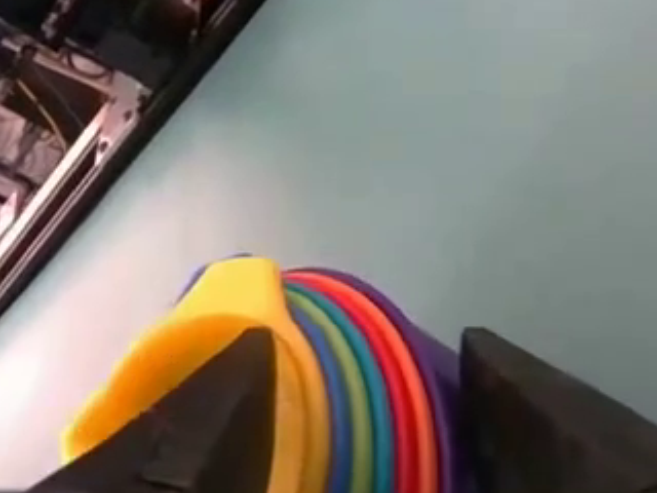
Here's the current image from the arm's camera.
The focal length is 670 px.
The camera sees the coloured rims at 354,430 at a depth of 9.5 centimetres.
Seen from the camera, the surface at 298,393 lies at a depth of 9.6 centimetres.
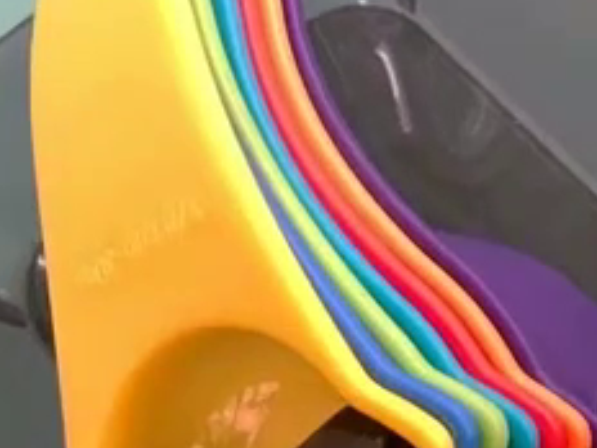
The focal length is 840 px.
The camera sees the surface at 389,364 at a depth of 9.1 centimetres.
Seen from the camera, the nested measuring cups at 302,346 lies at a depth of 9.3 centimetres.
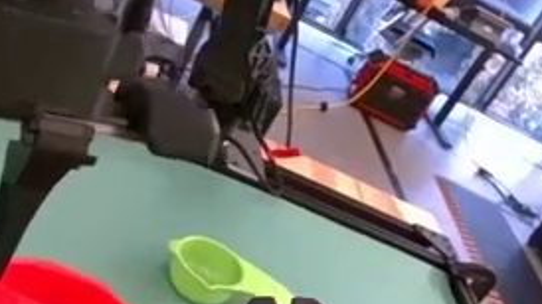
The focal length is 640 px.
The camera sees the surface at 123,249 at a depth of 57.2 centimetres.
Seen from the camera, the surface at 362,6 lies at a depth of 433.5 centimetres.
